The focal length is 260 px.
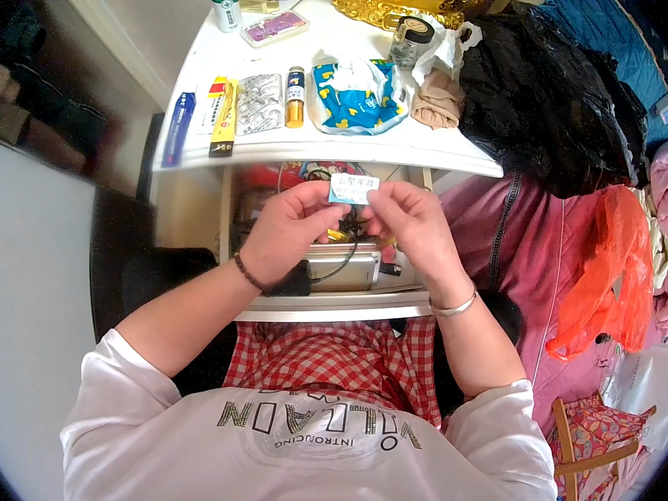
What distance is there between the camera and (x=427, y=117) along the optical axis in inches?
10.50

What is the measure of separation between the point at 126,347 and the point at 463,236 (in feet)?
1.84

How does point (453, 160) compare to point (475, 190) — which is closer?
point (453, 160)

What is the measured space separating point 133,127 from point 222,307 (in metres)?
0.81

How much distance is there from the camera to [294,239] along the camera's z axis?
0.768 ft

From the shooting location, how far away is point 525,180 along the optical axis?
33.0 centimetres

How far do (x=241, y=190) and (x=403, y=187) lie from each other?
26.4cm

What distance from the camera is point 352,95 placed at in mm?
240

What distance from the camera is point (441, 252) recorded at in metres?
0.24

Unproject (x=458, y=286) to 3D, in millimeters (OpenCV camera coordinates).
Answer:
(129, 37, 245)

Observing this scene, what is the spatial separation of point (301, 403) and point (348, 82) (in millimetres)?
339

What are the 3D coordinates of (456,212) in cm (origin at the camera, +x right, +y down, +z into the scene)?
(25.1, -7.7, 48.2)

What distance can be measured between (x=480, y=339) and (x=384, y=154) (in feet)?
0.79

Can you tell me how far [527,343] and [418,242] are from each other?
299 millimetres

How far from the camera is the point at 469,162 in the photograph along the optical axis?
28.7cm

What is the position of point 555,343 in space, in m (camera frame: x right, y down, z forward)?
(0.269, 0.111, 0.209)

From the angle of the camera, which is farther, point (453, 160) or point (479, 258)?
point (479, 258)

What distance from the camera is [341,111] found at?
0.23 m

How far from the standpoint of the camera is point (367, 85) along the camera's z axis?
23.7cm

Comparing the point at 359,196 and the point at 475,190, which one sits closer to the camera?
the point at 359,196

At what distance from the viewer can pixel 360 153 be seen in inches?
10.88
